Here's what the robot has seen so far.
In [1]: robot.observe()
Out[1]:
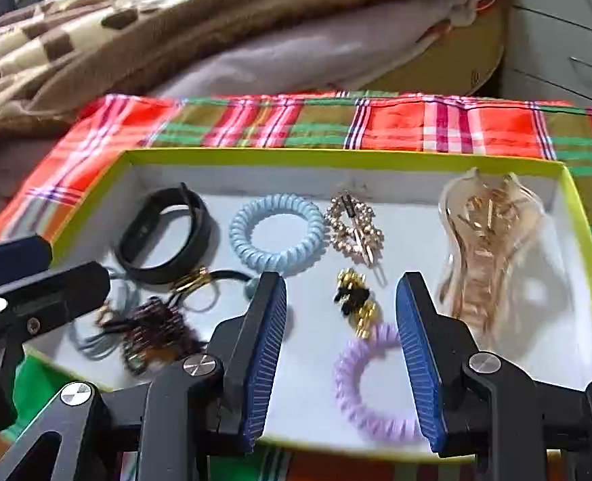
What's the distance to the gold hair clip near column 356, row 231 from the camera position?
around 22 cm

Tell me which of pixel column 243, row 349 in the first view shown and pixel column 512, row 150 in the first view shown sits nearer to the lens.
pixel column 243, row 349 in the first view shown

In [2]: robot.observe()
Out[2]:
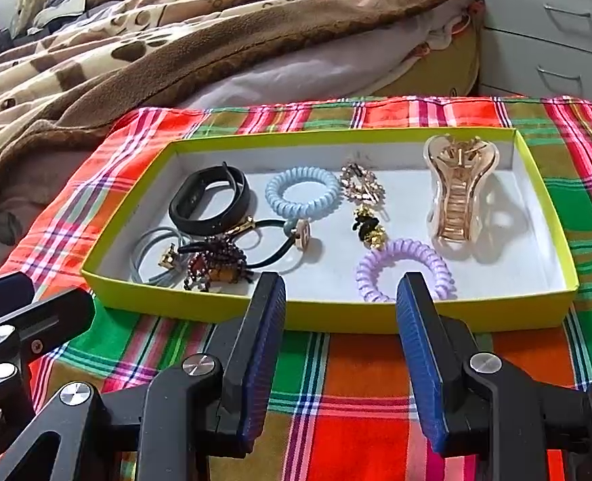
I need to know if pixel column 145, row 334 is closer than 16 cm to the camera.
no

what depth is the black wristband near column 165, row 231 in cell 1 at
around 25 cm

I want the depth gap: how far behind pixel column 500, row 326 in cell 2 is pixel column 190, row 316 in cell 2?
around 4 cm

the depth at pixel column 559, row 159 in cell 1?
around 23 cm

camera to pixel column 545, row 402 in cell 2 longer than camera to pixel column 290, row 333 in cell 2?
no

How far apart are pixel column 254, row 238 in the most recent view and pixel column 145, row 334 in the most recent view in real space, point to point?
around 9 cm

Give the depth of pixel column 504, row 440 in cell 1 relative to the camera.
around 6 cm

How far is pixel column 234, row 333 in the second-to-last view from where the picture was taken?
around 10 cm

